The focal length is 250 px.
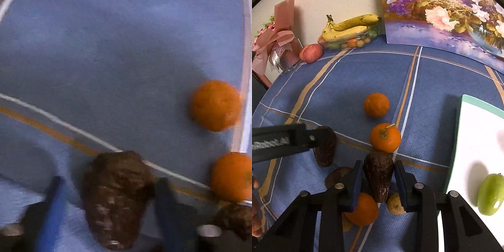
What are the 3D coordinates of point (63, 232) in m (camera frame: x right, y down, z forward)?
(-0.033, 0.058, 0.123)

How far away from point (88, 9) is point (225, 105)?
0.357 ft

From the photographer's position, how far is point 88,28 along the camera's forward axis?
14.9 centimetres

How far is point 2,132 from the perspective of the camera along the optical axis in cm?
12.1

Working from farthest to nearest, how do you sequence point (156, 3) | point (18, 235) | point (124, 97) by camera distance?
point (156, 3), point (124, 97), point (18, 235)

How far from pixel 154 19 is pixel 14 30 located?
0.320 feet

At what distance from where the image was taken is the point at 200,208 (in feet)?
0.512

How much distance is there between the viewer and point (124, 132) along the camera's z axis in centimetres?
14.6

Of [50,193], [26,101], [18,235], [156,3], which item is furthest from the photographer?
[156,3]

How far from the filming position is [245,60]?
7.71 inches

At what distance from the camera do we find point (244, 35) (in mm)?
202

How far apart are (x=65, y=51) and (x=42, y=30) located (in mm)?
20

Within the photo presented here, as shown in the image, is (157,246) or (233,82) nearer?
(157,246)

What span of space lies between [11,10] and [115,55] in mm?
74

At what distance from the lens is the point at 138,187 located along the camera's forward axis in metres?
0.117

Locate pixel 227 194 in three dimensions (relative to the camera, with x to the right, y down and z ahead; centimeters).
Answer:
(6.5, 4.3, 14.6)

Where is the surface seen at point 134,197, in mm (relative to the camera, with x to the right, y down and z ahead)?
(5, 35, 119)

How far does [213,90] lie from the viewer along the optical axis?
151 millimetres

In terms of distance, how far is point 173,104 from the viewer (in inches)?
6.35

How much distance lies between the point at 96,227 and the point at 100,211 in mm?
11

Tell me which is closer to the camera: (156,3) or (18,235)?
(18,235)

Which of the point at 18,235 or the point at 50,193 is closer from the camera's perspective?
the point at 18,235

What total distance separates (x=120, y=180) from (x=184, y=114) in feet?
0.233
